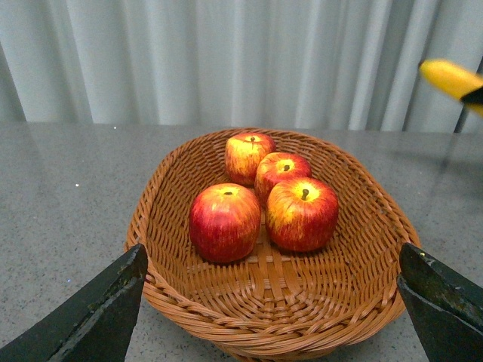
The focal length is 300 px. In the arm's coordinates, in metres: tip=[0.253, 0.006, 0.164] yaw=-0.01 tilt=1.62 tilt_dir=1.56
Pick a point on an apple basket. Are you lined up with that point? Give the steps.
Apple basket: pixel (275, 305)
Where the gripper would land if lowered straight down: below the image
Offset right in the image ≈ 0.023 m
Offset up in the image ≈ 0.094 m
Image right, in the arm's axes = (cos(yaw), sin(yaw)) = (cos(-0.01), sin(-0.01)) = (1.000, -0.010)
Image up, in the arm's axes = (-sin(yaw), cos(yaw)) = (0.010, 1.000)
Move = offset right · image right + offset up · image up = 0.023 · (1.000, -0.010) + 0.094 · (0.010, 1.000) = (0.024, 0.094) m
Goal = tip + move = (0.253, 0.006) + (0.024, 0.094) = (0.277, 0.100) m
Length of the move = √(0.024² + 0.094²) = 0.097 m
Lined up (within 0.02 m)? 0.097 ≥ 0.02, so no
